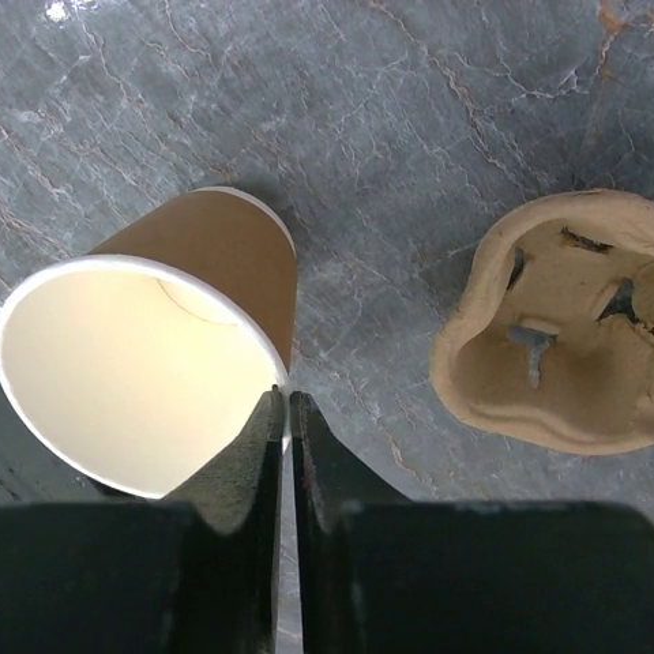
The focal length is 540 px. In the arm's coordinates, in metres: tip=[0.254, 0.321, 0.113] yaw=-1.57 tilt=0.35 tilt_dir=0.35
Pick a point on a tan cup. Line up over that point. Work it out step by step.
Tan cup: pixel (141, 348)
Spot straight below the gripper: (317, 259)
Offset right in the picture ~ -0.058 m
Offset up in the picture ~ -0.009 m
Picture right, in the arm's axes = (cos(yaw), sin(yaw)) = (cos(-1.57), sin(-1.57)) = (0.001, -1.000)
Picture up, in the arm's axes = (-sin(yaw), cos(yaw)) = (1.000, 0.001)
Move = offset right * picture right + offset up * picture up = -0.058 * (0.001, -1.000) + (-0.009) * (1.000, 0.001) = (-0.009, 0.058) m
Goal = tip + move = (0.254, 0.321) + (-0.009, 0.058) = (0.245, 0.379) m
Length of the move = sqrt((-0.009)**2 + 0.058**2) = 0.059 m
Already lined up (within 0.02 m)? 0.059 >= 0.02, so no
